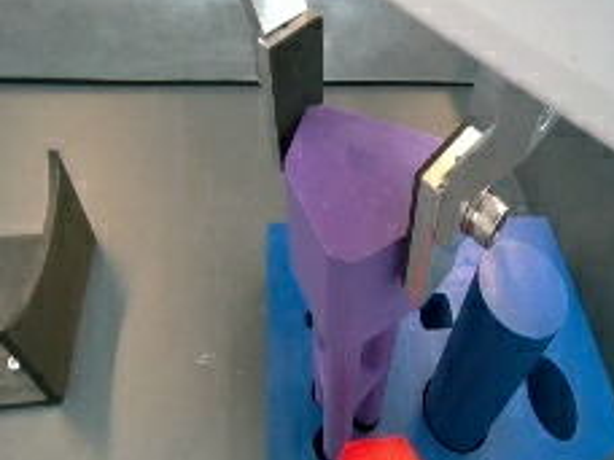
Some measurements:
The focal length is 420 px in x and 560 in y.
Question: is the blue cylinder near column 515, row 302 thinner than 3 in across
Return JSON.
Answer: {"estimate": true}

